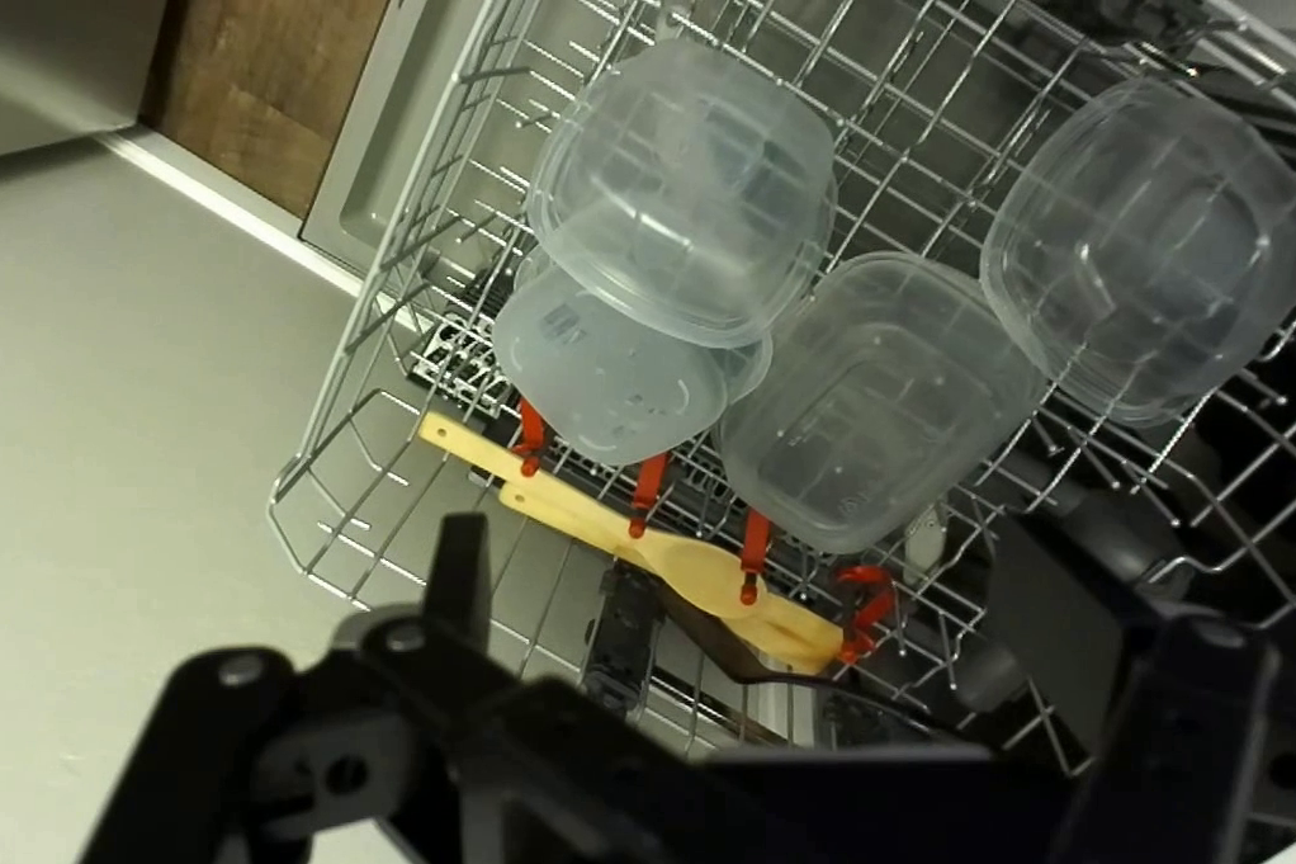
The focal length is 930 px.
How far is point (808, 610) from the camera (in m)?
0.722
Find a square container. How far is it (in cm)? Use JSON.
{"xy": [1152, 255], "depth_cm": 49.3}
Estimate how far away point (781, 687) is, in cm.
74.9
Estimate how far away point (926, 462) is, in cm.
56.9
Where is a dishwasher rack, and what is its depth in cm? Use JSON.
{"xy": [944, 80], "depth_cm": 57.6}
